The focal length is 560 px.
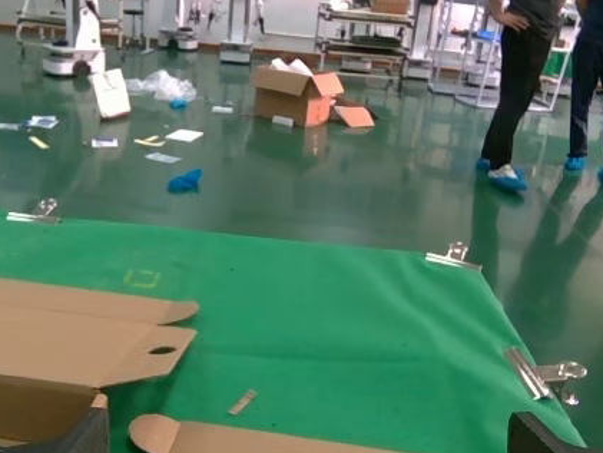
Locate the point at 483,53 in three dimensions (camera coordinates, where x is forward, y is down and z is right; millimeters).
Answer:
(5826, -1808, 1900)

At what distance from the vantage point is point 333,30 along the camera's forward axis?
242.46 inches

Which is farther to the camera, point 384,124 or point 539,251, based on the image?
point 384,124

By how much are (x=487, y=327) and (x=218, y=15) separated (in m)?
6.30

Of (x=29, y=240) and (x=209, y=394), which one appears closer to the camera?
(x=209, y=394)

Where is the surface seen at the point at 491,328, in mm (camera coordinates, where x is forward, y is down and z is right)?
(652, 114, 214)

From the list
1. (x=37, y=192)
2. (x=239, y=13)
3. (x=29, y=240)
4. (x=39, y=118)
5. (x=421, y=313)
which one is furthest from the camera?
(x=239, y=13)

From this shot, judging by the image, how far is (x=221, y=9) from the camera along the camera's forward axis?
20.587 feet

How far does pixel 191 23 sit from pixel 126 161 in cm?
363.1

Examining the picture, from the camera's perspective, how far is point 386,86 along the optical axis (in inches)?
245.89

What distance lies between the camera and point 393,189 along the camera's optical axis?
3295mm

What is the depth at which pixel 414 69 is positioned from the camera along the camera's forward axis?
20.032 feet

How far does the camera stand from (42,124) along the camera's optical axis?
371.5cm

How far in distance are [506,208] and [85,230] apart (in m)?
2.81

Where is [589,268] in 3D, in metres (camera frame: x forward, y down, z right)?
(2.598, 0.187, 1.296)

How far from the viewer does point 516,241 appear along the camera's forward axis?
277.6 cm

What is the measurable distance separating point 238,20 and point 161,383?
622.4 centimetres

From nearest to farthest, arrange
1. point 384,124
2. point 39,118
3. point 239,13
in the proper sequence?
1. point 39,118
2. point 384,124
3. point 239,13

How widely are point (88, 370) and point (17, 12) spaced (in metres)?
7.13

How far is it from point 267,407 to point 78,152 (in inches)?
124.32

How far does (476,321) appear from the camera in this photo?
665 millimetres

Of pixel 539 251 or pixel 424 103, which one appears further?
pixel 424 103

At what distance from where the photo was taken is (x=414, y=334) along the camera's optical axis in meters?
0.63
